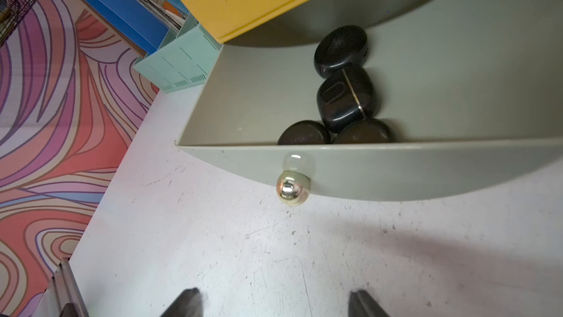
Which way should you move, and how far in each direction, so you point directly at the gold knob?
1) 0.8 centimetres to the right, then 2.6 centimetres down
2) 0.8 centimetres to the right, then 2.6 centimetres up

2) 0.8 centimetres to the right, then 2.6 centimetres up

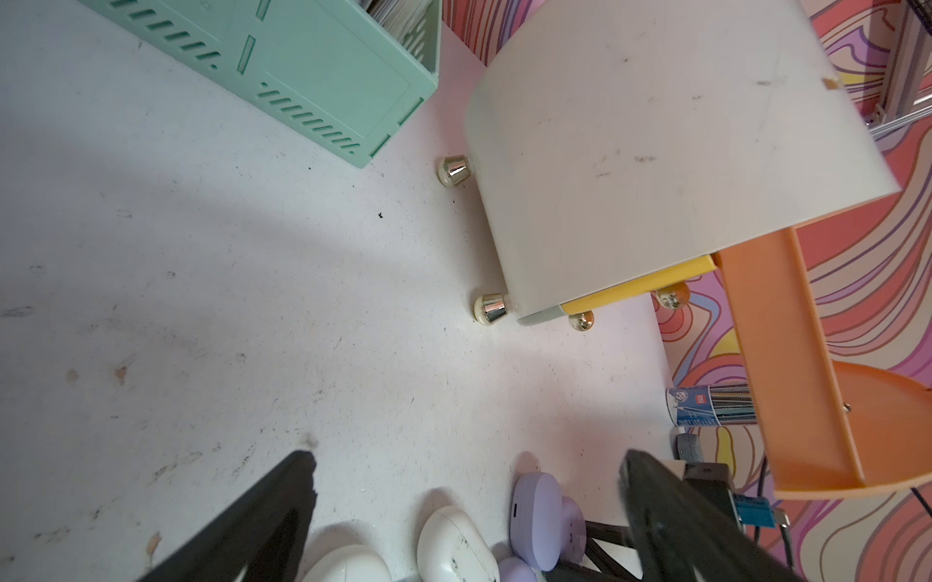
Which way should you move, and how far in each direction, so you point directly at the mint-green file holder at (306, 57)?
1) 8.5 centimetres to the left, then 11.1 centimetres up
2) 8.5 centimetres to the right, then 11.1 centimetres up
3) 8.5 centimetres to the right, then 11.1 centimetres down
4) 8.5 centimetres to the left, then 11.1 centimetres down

1) 8.5 centimetres to the left, then 11.1 centimetres up

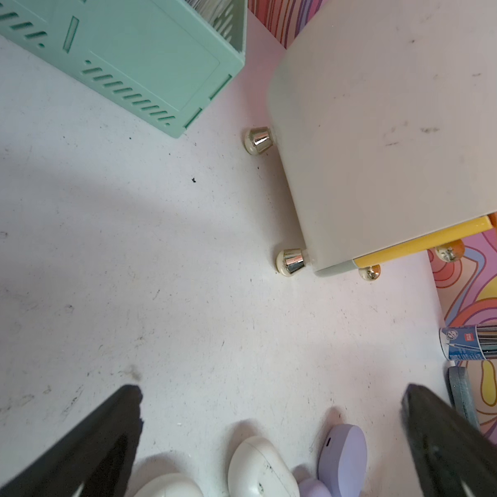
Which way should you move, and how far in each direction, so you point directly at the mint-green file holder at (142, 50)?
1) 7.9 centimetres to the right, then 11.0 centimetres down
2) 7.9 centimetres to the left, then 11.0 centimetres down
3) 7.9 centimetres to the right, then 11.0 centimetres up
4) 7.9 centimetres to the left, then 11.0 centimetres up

4) 7.9 centimetres to the left, then 11.0 centimetres up

